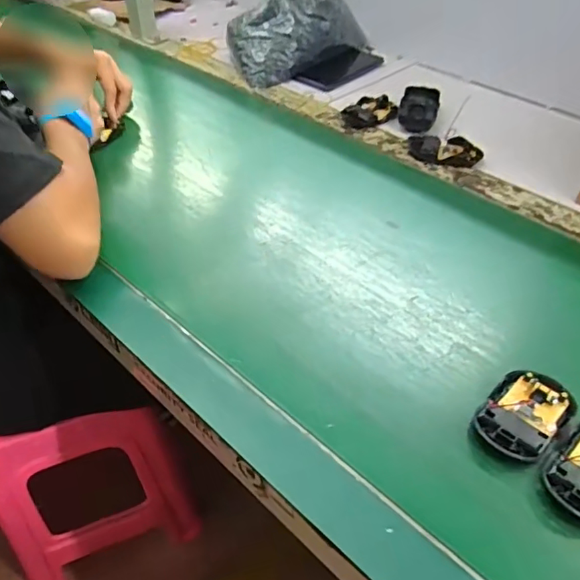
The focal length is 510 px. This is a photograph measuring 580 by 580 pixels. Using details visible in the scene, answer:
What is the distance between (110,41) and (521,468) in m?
1.045

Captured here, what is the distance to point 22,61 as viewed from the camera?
686mm

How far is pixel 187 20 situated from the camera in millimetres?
1160

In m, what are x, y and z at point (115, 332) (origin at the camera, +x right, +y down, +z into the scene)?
(-0.168, 0.042, 0.477)

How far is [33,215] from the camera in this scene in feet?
1.512

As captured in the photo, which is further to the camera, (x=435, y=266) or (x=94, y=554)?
(x=94, y=554)

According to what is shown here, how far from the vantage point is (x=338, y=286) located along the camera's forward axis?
1.842 ft

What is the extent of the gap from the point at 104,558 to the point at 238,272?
29.60 inches

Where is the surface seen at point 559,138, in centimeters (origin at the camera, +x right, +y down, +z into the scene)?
(37.9, -20.8, 82.5)

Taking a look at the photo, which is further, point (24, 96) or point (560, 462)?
point (24, 96)

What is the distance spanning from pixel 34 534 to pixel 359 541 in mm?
744

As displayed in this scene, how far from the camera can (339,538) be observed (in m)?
0.351

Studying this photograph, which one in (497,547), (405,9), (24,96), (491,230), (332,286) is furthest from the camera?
(405,9)

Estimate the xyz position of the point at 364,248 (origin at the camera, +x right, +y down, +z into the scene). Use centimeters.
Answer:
(8.0, -4.3, 60.8)

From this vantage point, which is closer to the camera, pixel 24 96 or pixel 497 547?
pixel 497 547

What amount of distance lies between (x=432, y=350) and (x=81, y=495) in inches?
26.47

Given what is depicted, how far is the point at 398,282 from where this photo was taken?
567 millimetres

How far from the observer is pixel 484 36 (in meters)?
1.059

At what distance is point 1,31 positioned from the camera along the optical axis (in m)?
0.656

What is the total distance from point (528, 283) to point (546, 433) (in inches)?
8.09

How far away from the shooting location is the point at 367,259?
0.594 meters

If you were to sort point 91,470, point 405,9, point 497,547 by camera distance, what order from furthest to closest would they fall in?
point 405,9
point 91,470
point 497,547

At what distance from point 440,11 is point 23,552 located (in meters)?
1.296
